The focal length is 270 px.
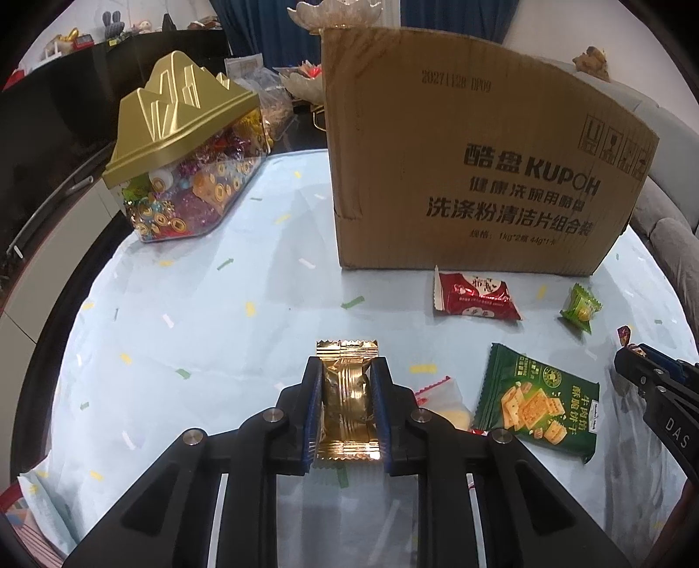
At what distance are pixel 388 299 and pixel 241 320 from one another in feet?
0.31

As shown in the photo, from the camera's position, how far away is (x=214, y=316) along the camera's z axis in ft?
0.55

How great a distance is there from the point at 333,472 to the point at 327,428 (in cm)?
2.6

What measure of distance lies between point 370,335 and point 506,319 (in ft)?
0.30

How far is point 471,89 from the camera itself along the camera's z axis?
0.270ft

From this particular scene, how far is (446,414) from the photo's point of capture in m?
0.12

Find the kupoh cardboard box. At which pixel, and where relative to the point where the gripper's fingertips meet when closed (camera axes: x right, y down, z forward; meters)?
[479,166], offset (0.068, -0.102, -0.017)

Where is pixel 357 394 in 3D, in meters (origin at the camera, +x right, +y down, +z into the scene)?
(0.005, 0.042, 0.110)

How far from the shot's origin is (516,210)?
131mm

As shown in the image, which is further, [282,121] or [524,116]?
[282,121]

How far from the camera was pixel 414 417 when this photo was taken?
7.3cm

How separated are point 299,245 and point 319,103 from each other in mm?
322

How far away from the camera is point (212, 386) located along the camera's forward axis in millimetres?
136

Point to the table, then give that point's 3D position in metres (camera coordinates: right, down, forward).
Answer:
(209, 314), at (-0.094, 0.012, 0.168)

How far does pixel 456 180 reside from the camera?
0.12 m

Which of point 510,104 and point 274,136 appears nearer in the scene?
point 510,104

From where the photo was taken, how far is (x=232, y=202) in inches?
10.00

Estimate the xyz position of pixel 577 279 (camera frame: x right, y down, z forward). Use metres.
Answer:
(0.201, -0.015, 0.169)

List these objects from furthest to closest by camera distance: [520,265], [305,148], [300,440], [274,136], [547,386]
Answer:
[274,136] → [305,148] → [520,265] → [547,386] → [300,440]
